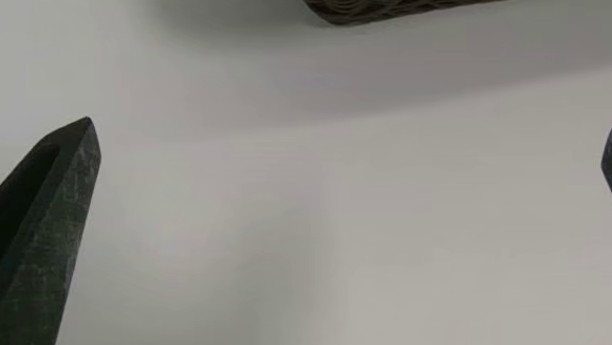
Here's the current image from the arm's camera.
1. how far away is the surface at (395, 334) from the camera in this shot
10.6 inches
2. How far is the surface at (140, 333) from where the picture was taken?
11.2 inches
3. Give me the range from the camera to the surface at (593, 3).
12.5 inches
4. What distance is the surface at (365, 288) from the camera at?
11.0 inches
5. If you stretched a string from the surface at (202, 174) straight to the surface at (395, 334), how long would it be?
4.4 inches
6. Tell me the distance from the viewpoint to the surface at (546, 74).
12.1 inches
